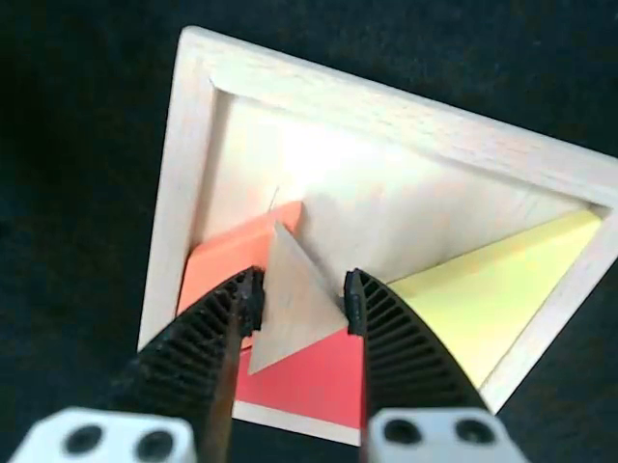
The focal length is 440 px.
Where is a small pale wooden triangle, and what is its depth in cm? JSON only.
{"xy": [301, 315], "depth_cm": 11.7}
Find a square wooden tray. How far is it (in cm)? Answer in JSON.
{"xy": [408, 182], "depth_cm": 11.6}
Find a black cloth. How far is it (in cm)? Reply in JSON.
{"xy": [87, 68], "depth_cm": 11.2}
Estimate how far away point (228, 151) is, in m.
0.114
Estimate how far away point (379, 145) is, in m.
0.111
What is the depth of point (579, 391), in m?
0.153
